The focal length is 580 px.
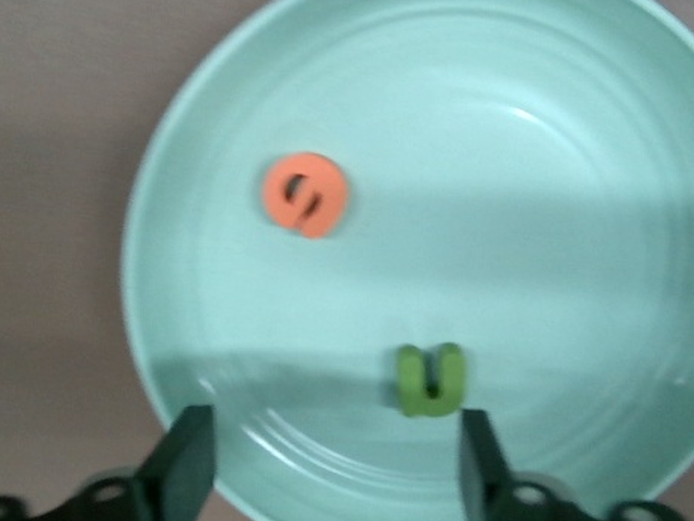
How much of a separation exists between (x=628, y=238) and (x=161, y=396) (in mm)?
158

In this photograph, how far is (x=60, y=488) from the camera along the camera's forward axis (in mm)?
221

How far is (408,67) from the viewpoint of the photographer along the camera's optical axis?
0.565ft

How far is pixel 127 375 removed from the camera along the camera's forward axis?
0.685 feet

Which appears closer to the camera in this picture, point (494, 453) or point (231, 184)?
point (494, 453)

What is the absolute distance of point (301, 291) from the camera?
19.4 cm

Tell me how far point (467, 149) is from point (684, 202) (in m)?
0.07

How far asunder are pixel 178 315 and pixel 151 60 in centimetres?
8.0

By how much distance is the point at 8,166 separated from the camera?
18.8cm

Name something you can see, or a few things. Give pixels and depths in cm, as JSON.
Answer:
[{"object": "green plate", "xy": [646, 161], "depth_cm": 17.8}]

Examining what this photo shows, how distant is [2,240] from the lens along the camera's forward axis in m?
0.20

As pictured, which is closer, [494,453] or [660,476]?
[494,453]

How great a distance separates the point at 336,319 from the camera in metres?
0.20

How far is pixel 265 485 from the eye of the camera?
0.20 metres

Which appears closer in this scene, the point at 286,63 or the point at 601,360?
the point at 286,63

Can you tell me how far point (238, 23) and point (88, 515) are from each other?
0.14 m

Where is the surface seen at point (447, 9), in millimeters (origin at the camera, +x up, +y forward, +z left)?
(73, 163, -29)

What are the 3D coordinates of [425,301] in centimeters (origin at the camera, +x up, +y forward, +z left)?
(-1.4, 19.6, -2.6)
